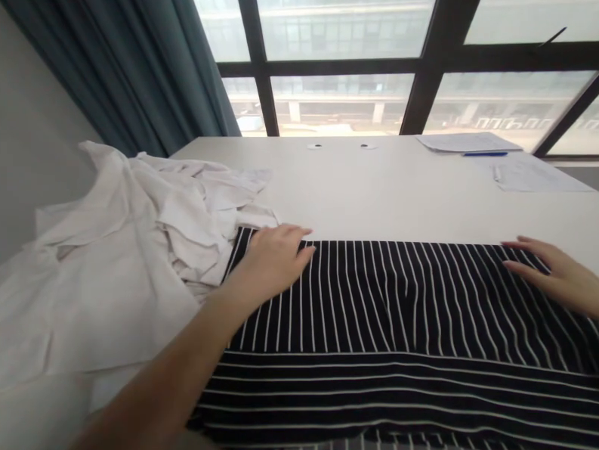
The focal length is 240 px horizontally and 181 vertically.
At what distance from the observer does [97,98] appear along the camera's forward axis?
106.0 cm

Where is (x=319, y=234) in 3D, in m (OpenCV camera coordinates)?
(0.040, 0.023, 0.450)

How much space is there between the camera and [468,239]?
1.335 feet

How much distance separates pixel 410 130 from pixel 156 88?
126.5cm

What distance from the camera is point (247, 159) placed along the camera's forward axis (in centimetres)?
82.5

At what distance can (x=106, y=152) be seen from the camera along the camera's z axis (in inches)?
19.47

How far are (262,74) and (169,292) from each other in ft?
4.432

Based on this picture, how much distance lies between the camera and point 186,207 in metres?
0.407

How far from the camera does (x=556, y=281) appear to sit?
10.07 inches

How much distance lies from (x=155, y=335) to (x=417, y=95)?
1.515 metres

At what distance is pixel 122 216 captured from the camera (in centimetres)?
46.0

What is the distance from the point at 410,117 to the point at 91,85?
146.7cm

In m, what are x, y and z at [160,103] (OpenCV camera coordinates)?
(-0.631, -0.741, 1.112)

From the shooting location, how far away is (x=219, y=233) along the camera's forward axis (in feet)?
1.310

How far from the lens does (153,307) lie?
1.063ft

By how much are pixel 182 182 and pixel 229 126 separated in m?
0.912

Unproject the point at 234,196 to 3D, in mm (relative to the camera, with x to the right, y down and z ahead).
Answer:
(-136, -81, 515)
